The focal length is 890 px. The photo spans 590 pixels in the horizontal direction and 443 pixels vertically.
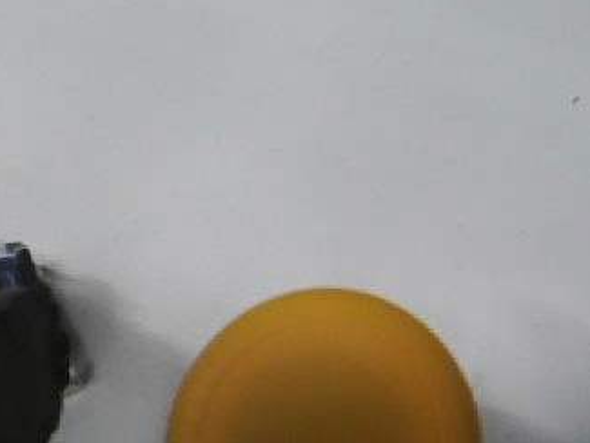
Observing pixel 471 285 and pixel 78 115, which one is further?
pixel 78 115

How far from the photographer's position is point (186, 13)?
0.21 meters

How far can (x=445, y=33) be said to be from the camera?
0.20 metres

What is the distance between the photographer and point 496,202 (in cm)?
19.0

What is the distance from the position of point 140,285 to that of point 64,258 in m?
0.02

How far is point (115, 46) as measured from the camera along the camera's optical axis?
0.21 m

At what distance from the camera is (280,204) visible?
0.20 metres

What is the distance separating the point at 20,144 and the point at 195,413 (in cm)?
11.5

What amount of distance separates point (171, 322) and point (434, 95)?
76 millimetres

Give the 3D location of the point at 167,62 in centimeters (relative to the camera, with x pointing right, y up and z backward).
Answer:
(-3.0, 3.7, -20.9)

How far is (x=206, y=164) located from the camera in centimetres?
20.0

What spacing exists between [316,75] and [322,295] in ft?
0.33

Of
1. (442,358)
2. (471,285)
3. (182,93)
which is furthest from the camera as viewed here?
(182,93)

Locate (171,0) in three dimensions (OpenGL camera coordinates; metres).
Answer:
(-0.030, 0.053, -0.214)

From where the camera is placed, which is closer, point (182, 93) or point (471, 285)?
point (471, 285)

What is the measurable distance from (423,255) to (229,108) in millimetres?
56

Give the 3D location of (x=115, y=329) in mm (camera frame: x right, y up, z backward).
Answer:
(-37, -22, -192)

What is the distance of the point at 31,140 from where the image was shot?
0.679ft

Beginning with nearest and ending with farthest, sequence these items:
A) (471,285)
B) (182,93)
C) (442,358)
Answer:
(442,358) < (471,285) < (182,93)

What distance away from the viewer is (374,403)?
10.8 centimetres

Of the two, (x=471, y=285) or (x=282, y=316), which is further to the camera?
(x=471, y=285)

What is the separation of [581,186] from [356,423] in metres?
0.10

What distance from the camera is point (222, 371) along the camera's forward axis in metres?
0.11
